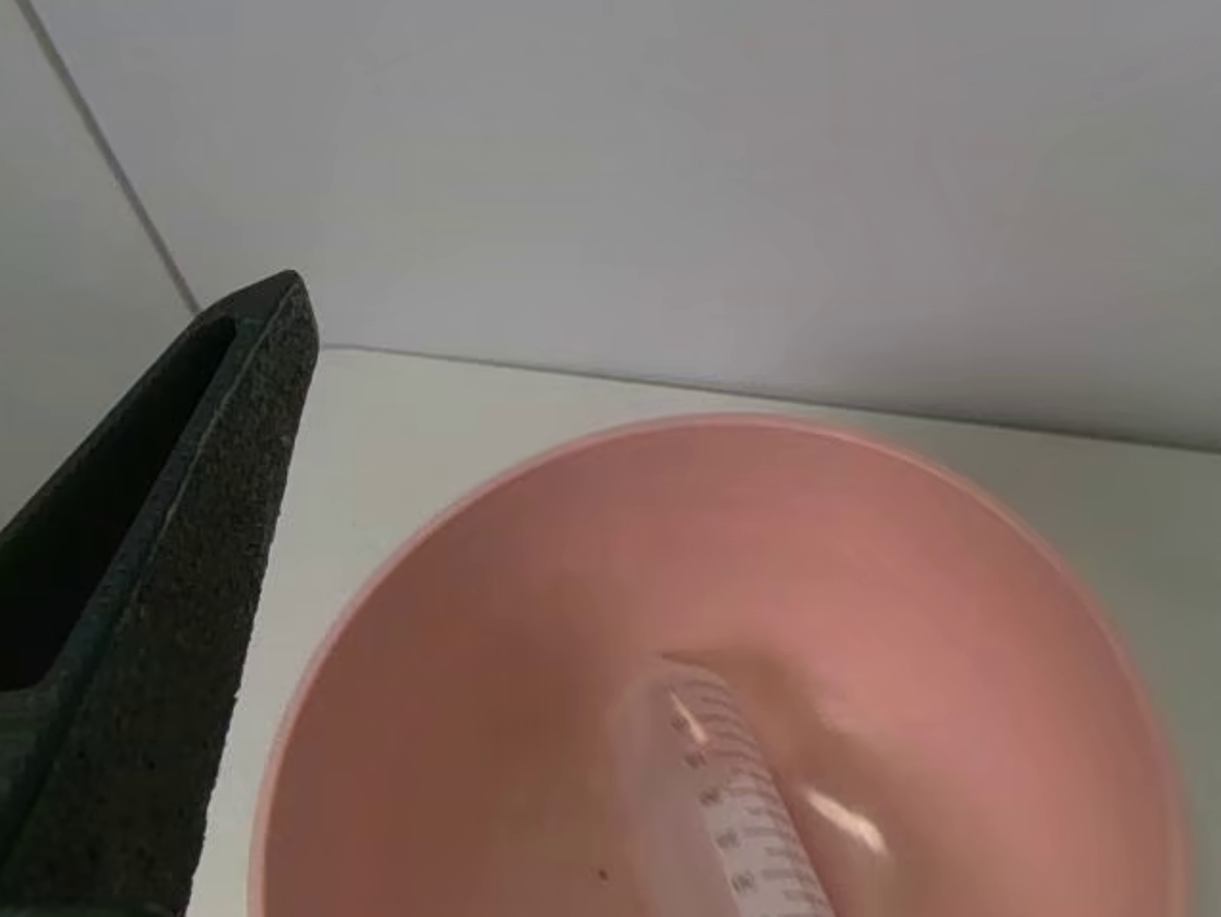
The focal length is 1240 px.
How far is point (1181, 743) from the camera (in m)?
0.275
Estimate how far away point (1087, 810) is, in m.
0.213
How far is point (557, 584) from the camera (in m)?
0.258
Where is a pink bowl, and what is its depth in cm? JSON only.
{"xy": [454, 663], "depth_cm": 24.6}
